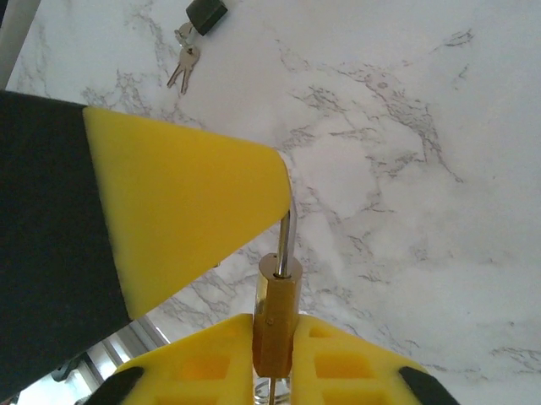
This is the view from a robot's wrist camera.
Find which of the point at (x=84, y=150) and the point at (x=307, y=211) lies farther from the camera.
The point at (x=307, y=211)

Give me the range from the camera to the point at (x=488, y=339).
16.2 cm

depth from camera for the point at (x=307, y=272)
20.9 cm

How far back from the lens is the point at (x=368, y=85)?
20.2 cm

Between the point at (x=435, y=121) and the point at (x=181, y=295), which is further from where the shot was taken?
The point at (x=181, y=295)

For the log: distance between the point at (x=307, y=272) and the point at (x=307, y=211)?
3.8 cm

